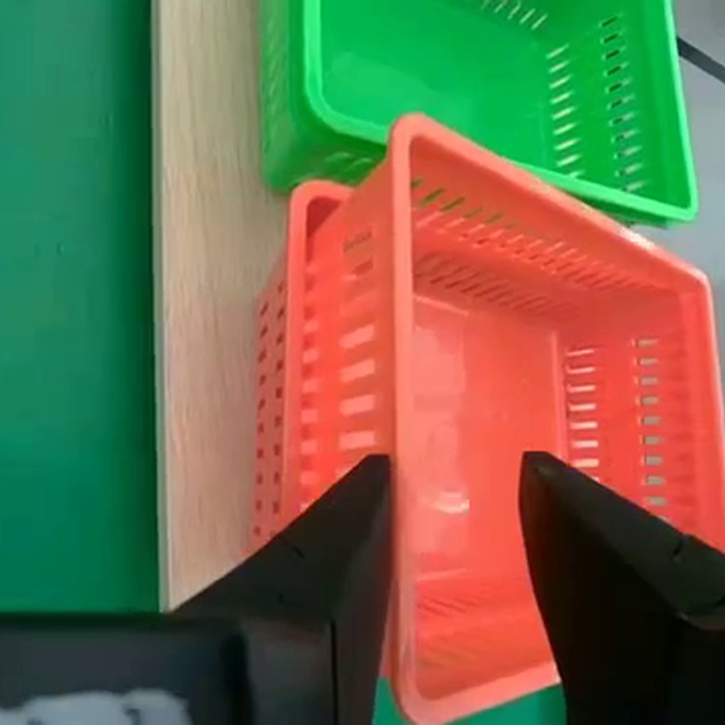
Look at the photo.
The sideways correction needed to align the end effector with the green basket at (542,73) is 2.2 in right.
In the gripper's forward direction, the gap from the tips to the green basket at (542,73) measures 8.7 in.
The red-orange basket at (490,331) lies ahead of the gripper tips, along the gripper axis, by 5.5 in.
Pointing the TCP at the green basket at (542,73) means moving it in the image up.
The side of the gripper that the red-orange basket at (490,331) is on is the right.
